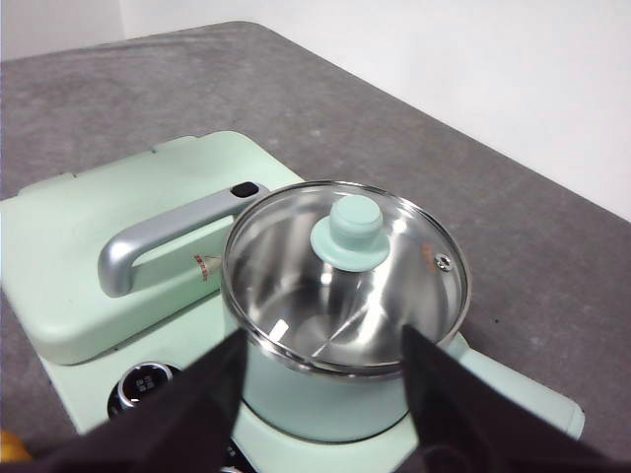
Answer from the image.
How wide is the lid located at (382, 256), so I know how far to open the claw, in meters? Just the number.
0.154
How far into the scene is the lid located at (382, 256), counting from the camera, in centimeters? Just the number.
26.8
